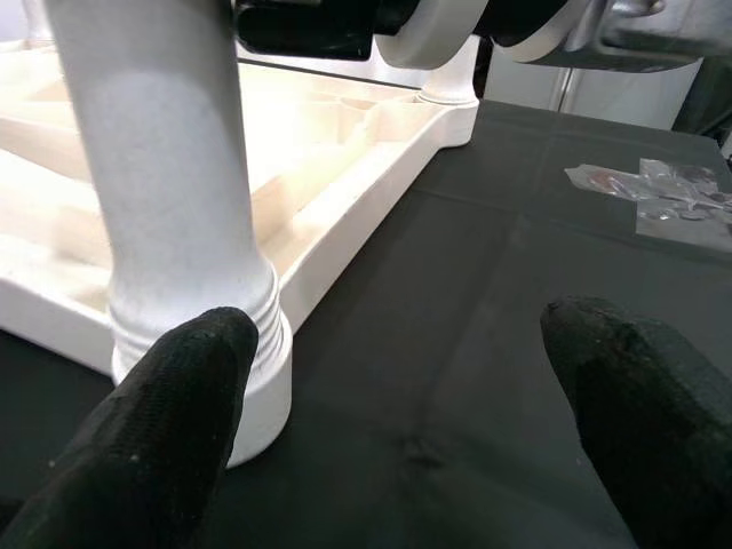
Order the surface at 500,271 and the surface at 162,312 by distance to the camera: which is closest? The surface at 162,312, I think.
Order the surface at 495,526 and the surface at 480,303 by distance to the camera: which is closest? The surface at 495,526, I think.
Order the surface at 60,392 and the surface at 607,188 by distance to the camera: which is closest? The surface at 60,392, I think.
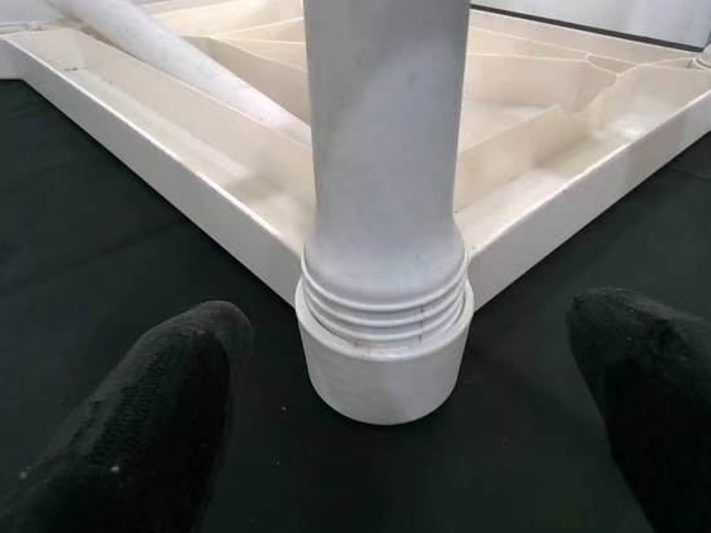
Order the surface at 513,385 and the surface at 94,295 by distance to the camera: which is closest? The surface at 513,385, I think.
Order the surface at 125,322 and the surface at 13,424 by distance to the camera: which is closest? The surface at 13,424, I think.
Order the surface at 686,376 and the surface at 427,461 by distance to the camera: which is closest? The surface at 686,376, I think.
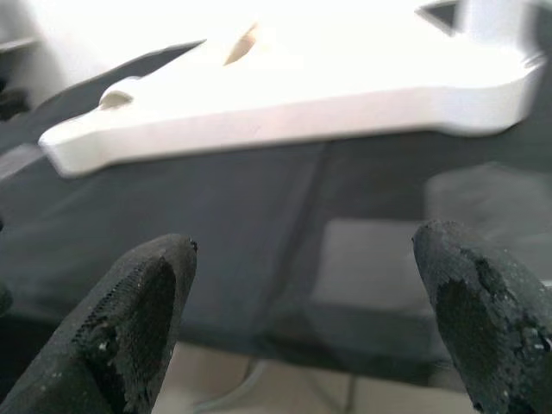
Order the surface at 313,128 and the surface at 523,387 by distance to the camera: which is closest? The surface at 523,387, I think.
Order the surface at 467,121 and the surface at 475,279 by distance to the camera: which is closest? The surface at 475,279, I think.
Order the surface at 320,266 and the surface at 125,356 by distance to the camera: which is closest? The surface at 125,356, I think.
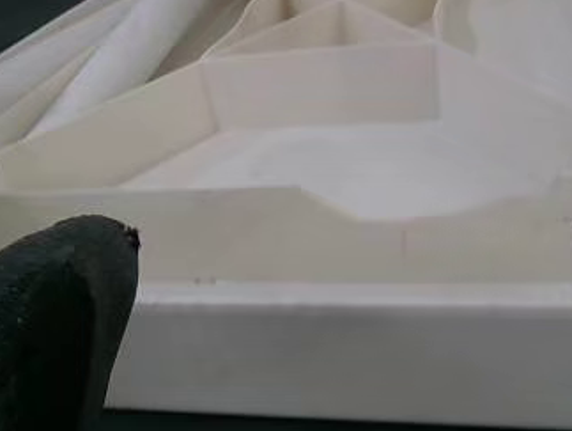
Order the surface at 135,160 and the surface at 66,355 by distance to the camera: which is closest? The surface at 66,355, I think.
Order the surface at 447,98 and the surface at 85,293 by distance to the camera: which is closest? The surface at 85,293, I think.
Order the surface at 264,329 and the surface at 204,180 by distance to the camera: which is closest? The surface at 264,329, I think.
